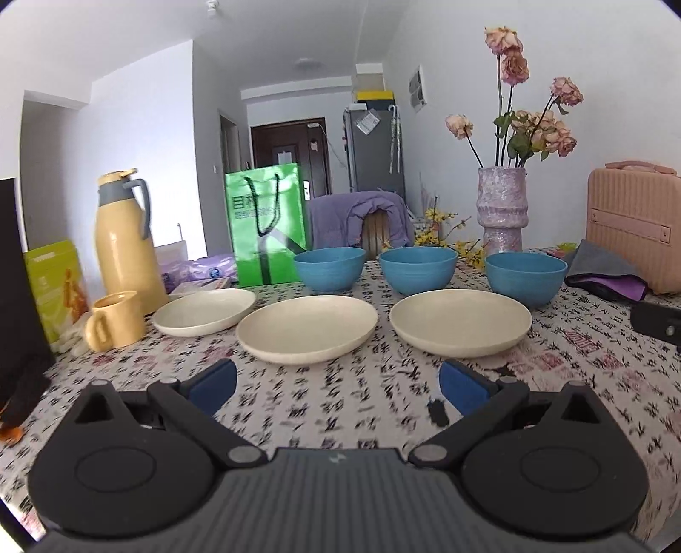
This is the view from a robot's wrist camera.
Which one is farther, camera-wise: the yellow thermos at column 126, row 238 or the green bag at column 266, row 223? Answer: the green bag
distance camera the spot at column 236, row 287
Answer in inches. A rough figure will do. Answer: approximately 29 in
Check whether the spot at column 545, row 184 lies at a greater depth than the spot at column 593, row 310. True or false? Answer: true
please estimate depth for the spot at column 178, row 239
Answer in inches. A rough figure will do. Answer: approximately 109 in
If I'm looking through this camera, how far away is the spot at column 489, row 119 in inches? A rough figure will do. Answer: approximately 50 in
Estimate depth: the spot at column 560, row 295. Answer in inches. A rough figure will do. Answer: approximately 19 in
Camera distance of the spot at column 236, row 29 in inches? A rough figure will do. Answer: approximately 88 in
